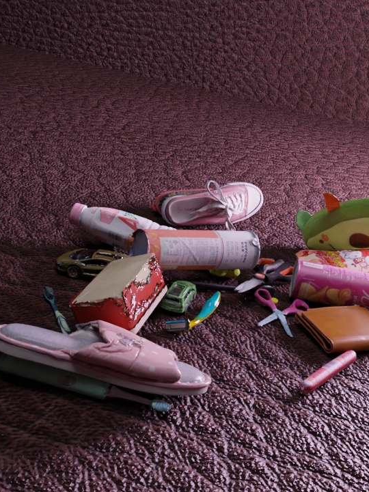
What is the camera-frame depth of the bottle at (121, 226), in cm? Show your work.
Edges: (69, 216), (175, 229)
Physical size across the view ≈ 19.3 cm
Apparent size = √((175 − 69)² + (229 − 216)²) = 107 px
Focal length ≈ 630 px
Distance = focal length × physical size / apparent size = 630 × 19.3 / 107 = 113.6 cm
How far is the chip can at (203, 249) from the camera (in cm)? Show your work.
Edges: (129, 250), (260, 252)
Physical size across the view ≈ 22.0 cm
Apparent size = √((260 − 129)² + (252 − 250)²) = 131 px
Distance = focal length × physical size / apparent size = 630 × 22.0 / 131 = 105.8 cm
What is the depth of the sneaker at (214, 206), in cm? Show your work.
Edges: (151, 206), (263, 201)
Physical size across the view ≈ 23.7 cm
Apparent size = √((263 − 151)² + (206 − 201)²) = 112 px
Distance = focal length × physical size / apparent size = 630 × 23.7 / 112 = 133.3 cm
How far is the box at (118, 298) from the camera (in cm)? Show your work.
Edges: (70, 301), (160, 301)
Physical size across the view ≈ 13.1 cm
Apparent size = 160 − 70 = 90 px
Distance = focal length × physical size / apparent size = 630 × 13.1 / 90 = 91.7 cm
